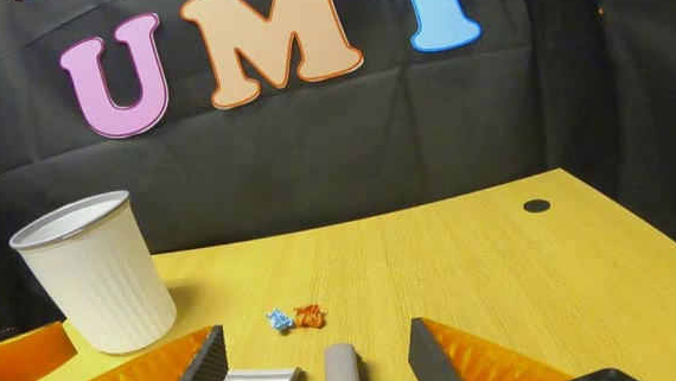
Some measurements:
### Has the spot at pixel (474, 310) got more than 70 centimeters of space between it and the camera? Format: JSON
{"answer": false}

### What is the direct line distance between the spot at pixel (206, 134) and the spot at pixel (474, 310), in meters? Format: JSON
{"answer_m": 0.682}

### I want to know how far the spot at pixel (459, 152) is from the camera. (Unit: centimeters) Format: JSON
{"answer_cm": 85.6}

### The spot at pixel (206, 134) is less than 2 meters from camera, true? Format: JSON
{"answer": true}

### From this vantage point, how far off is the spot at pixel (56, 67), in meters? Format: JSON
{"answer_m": 0.732}

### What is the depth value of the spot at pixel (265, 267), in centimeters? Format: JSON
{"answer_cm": 74.6}

